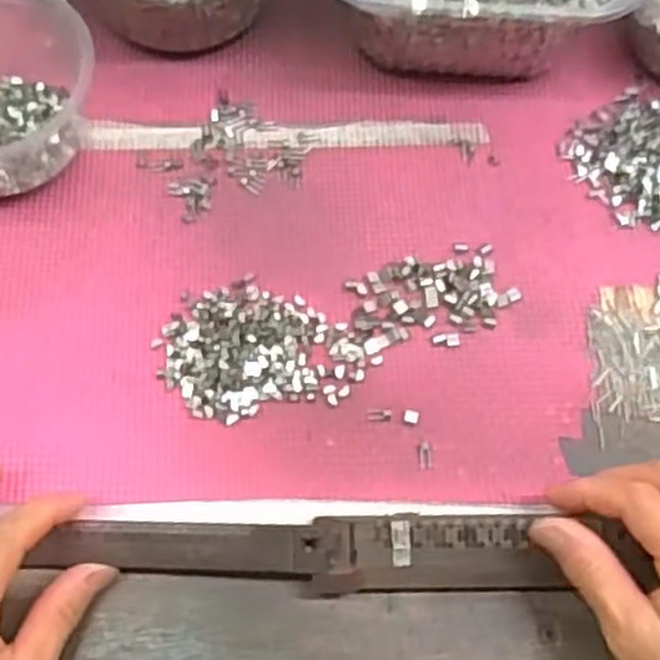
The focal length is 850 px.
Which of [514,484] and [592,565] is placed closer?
[592,565]

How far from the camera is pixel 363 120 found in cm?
49.6

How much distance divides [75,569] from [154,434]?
7.2 cm

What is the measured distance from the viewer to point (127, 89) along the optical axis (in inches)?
19.49

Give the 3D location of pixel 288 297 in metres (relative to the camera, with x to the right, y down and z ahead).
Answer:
(-0.021, -0.016, 0.441)

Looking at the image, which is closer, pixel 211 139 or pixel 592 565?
pixel 592 565

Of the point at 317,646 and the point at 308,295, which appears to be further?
the point at 308,295

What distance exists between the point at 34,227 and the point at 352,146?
180 mm

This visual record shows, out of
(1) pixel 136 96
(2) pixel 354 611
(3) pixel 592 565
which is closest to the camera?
(3) pixel 592 565

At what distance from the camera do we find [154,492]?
39.6 centimetres

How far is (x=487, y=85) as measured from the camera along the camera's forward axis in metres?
0.507

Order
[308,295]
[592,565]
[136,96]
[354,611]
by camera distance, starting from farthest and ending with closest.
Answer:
[136,96], [308,295], [354,611], [592,565]

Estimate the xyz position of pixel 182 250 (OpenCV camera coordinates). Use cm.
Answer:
(-7.8, -4.2, 45.3)

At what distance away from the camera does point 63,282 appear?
0.445 meters

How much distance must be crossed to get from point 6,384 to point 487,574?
24.8 cm

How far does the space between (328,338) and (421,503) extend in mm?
95

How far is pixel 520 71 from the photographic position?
1.618 feet

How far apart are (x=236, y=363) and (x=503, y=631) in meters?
0.179

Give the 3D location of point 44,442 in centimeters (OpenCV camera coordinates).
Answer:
(-13.8, 5.4, 40.7)

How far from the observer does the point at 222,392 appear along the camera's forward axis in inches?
16.35

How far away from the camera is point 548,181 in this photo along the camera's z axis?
0.479m

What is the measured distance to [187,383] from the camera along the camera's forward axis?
1.367 ft

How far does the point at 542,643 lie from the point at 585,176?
0.251 metres
